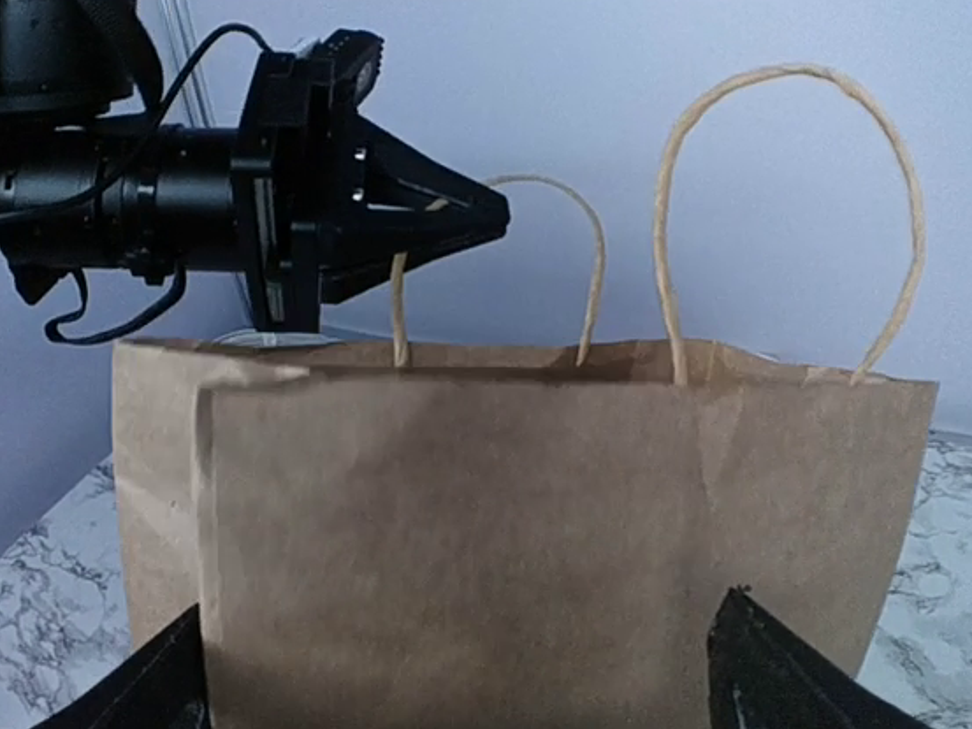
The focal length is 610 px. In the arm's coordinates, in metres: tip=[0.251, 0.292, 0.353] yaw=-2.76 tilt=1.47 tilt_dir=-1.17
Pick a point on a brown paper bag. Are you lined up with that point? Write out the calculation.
Brown paper bag: at (471, 554)
Going straight down, the gripper lands at: (470, 641)
Gap right in the picture: about 0.003 m
Gap up in the picture: about 0.004 m
Picture right, in the arm's axes = (cos(yaw), sin(yaw)) = (cos(-2.76), sin(-2.76)) = (-0.928, -0.372)
Picture up, in the arm's axes = (-sin(yaw), cos(yaw)) = (0.372, -0.928)
Move = gap right * picture right + gap up * picture up = 0.003 * (-0.928, -0.372) + 0.004 * (0.372, -0.928) = (-0.001, -0.005) m
Target = tip + move = (0.251, 0.292) + (-0.001, -0.005) = (0.250, 0.287) m
Length of the move = sqrt((-0.001)^2 + (-0.005)^2) = 0.005 m
Lined up (within 0.02 m)? 0.005 < 0.02, so yes
